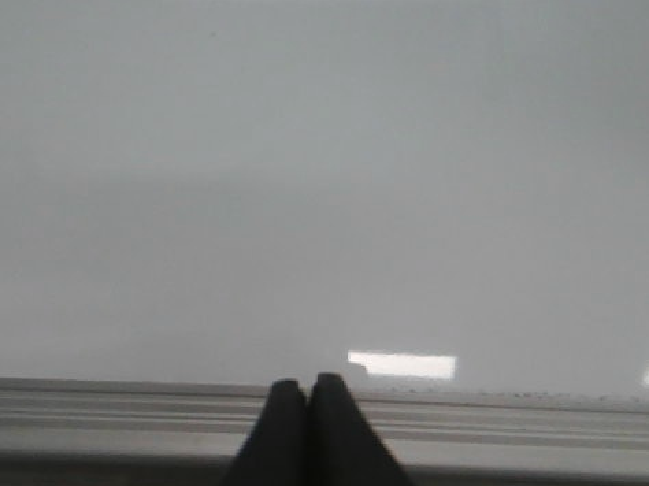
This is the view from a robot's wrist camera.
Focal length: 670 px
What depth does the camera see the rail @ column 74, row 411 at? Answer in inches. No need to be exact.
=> I'd say 7 in.
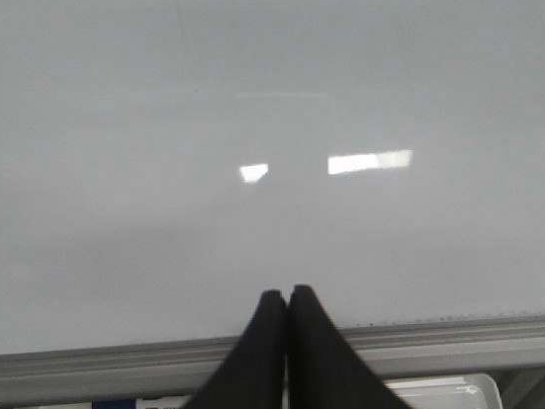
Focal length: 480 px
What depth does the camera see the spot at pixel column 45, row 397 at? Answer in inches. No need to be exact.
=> I'd say 8 in.
